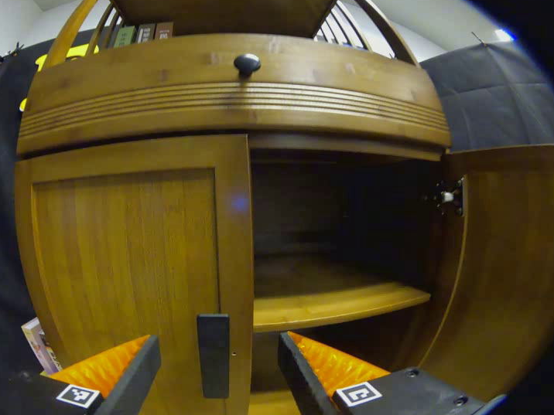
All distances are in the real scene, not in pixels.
point-to-point distance the spot at x=244, y=48–the spot at x=295, y=137 = 5 inches.
farther target (the spot at x=306, y=302, the spot at x=244, y=48) = The spot at x=306, y=302.
distance camera to the spot at x=334, y=360 = 4 inches.
the spot at x=15, y=246 → the spot at x=194, y=358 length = 31 inches.
